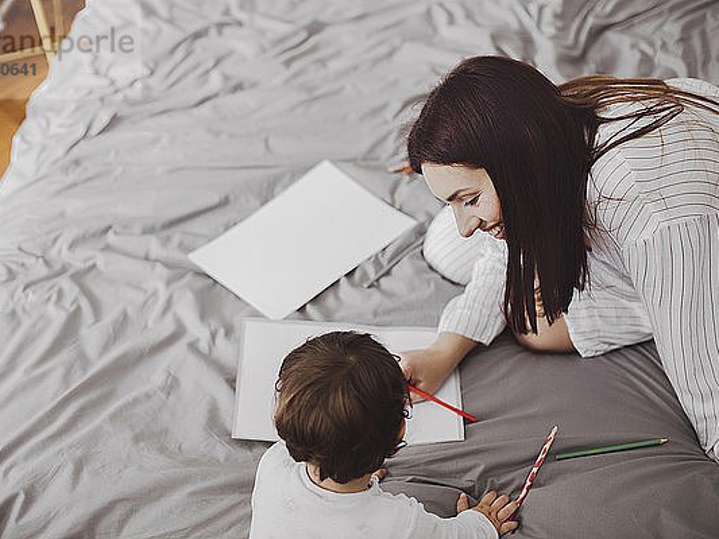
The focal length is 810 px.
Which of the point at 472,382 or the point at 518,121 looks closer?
the point at 518,121

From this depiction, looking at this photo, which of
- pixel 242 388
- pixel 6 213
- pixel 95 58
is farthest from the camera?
pixel 95 58

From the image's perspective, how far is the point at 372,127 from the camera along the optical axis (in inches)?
61.4

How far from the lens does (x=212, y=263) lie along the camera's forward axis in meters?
1.34

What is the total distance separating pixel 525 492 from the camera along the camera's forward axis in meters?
1.06

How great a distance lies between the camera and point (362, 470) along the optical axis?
901 mm

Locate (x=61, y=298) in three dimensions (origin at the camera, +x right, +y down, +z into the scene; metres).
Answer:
(-0.46, 0.05, 1.26)

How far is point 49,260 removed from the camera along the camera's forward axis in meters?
1.31

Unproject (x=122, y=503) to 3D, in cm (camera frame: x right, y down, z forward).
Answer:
(-31, 30, 104)

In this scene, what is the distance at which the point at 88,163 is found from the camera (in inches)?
58.1

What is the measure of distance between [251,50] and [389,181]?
45 cm

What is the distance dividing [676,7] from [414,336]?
1.00 meters

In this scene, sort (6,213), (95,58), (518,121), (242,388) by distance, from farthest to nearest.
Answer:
1. (95,58)
2. (6,213)
3. (242,388)
4. (518,121)

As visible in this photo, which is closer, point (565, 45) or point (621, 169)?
point (621, 169)

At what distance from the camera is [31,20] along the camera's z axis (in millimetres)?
2495

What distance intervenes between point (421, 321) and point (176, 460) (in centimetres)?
43

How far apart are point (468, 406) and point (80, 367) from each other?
1.86ft

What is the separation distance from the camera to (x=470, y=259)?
4.31 ft

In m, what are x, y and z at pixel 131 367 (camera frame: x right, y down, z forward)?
(-0.33, 0.14, 1.19)

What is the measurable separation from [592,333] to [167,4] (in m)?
1.14

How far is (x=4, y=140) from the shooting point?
2.18 meters

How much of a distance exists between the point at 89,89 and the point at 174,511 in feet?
3.04

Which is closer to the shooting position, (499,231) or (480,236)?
(499,231)
